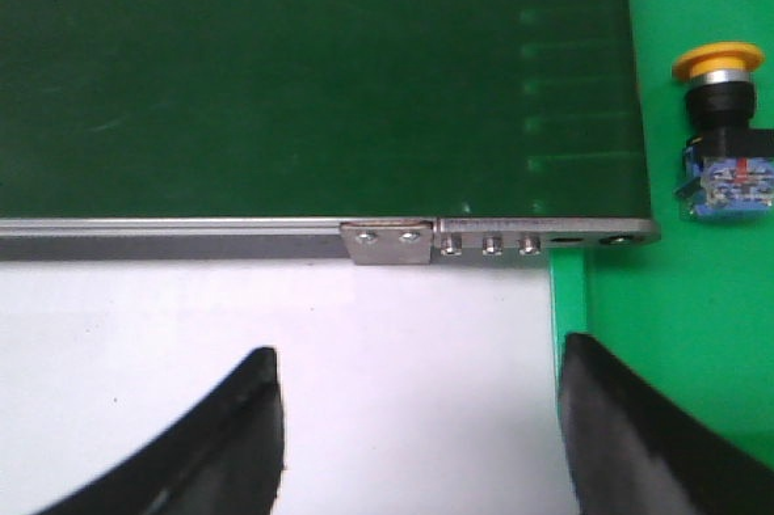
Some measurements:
Is the bright green tray @ (722, 313) to the gripper's left or to its right? right
What's the distance from my viewpoint to the bright green tray @ (722, 313)? about 28.7 centimeters
